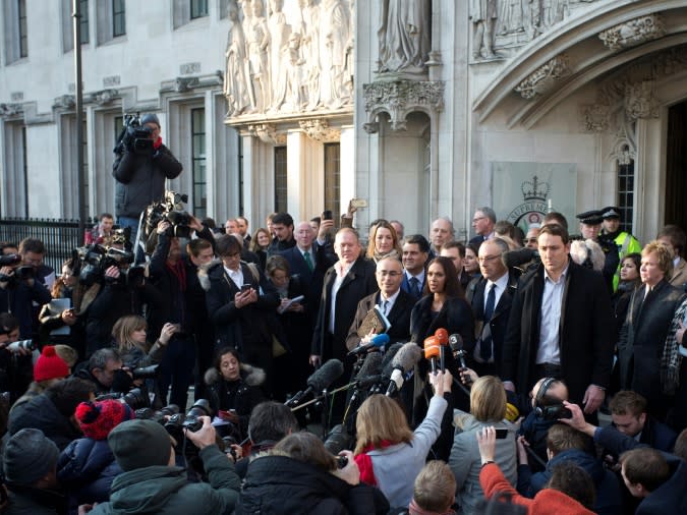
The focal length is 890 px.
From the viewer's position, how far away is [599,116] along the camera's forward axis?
11349 mm

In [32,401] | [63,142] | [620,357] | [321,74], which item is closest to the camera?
[32,401]

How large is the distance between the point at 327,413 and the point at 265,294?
4.17 ft

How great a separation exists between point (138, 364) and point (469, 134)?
21.7 feet

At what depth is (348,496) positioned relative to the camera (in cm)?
356

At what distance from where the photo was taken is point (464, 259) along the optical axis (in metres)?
7.31

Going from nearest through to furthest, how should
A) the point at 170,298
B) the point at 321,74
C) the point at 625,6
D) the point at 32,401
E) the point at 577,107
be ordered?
the point at 32,401 < the point at 170,298 < the point at 625,6 < the point at 577,107 < the point at 321,74

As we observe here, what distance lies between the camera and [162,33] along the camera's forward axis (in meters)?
19.2

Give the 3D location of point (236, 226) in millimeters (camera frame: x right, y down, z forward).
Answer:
(-1371, -398, 11413)

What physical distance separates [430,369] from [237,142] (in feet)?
43.9

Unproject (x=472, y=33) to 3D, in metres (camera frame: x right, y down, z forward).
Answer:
(1.62, -2.81, 11.11)

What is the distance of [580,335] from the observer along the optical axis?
17.4ft

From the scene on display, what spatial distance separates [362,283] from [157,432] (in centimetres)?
360

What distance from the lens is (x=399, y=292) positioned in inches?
249

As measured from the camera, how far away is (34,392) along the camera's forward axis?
5.06 meters

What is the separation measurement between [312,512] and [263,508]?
0.63ft

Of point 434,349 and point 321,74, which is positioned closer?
point 434,349

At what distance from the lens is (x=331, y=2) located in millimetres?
13637

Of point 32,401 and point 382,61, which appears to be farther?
point 382,61

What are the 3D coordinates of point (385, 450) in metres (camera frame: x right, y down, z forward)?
(0.20, 0.91, 4.17)

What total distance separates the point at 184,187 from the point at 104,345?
12901 mm

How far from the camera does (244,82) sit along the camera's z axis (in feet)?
51.3

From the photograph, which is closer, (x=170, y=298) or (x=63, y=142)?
(x=170, y=298)
